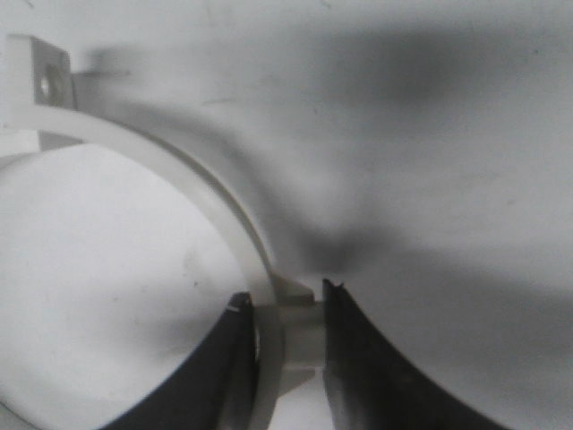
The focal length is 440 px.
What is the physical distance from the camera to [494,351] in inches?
5.72

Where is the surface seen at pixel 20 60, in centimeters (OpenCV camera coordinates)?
(-6.1, -3.3, 10.3)

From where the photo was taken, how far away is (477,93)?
0.129 m

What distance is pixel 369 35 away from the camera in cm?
12.8

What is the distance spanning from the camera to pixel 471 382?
14.8 cm

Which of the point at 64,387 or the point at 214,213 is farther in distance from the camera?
the point at 64,387

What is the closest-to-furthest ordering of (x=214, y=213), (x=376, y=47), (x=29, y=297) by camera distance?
(x=214, y=213) → (x=376, y=47) → (x=29, y=297)

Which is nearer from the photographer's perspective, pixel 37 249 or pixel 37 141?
pixel 37 141

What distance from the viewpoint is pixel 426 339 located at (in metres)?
0.146

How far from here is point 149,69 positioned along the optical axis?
0.436 ft

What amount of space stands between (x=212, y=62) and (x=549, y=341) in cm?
13.8

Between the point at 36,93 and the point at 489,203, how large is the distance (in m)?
0.127

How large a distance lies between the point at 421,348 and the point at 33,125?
13.0cm

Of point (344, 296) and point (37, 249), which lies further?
point (37, 249)

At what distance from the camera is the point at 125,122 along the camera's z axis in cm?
13.6

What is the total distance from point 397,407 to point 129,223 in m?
0.106

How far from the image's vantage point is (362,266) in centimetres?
14.2

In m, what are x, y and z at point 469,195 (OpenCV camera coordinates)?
(0.057, -0.003, 0.136)

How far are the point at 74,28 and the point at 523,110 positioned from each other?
13.4 centimetres

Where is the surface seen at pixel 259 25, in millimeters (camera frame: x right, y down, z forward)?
(-7, -52, 129)

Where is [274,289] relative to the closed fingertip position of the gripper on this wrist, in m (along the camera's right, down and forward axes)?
(-0.005, -0.011, -0.006)

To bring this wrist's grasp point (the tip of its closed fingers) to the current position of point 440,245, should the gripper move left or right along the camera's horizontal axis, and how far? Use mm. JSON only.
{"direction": "right", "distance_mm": 46}

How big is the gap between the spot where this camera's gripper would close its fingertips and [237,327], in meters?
0.028

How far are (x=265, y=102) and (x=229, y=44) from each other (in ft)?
0.064

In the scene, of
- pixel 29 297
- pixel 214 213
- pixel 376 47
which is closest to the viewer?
pixel 214 213

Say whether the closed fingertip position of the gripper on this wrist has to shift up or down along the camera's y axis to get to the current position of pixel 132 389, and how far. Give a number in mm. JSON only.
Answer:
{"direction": "down", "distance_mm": 33}

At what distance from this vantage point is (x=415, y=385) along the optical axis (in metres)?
0.071
